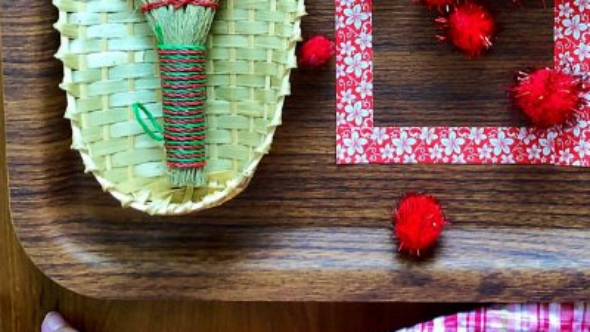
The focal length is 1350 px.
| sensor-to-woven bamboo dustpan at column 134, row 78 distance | 60.8cm |
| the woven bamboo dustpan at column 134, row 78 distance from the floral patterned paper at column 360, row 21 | 10.4cm |
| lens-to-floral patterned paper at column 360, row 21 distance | 61.5cm |
